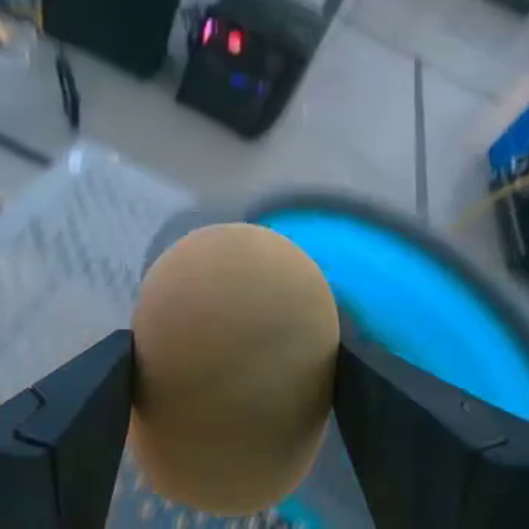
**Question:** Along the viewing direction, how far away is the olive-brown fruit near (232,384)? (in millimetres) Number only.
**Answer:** 89

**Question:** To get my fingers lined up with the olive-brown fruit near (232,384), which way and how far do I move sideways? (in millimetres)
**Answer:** 4 left

